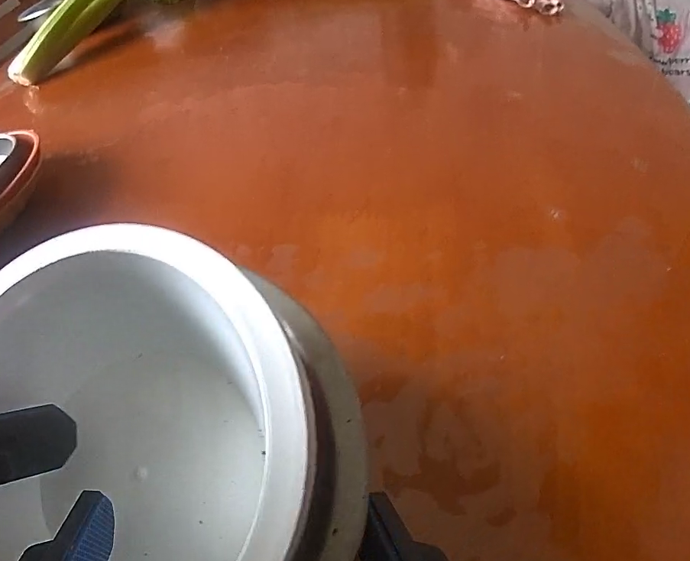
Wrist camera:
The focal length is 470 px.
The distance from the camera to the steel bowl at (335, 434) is 3.7 in.
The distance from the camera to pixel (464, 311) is 6.9 in.
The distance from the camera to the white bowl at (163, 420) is 4.8 in.
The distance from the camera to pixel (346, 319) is 6.9 in.
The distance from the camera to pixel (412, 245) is 7.9 in.
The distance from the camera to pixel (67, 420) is 4.1 in.
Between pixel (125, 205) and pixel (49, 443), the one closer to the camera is pixel (49, 443).
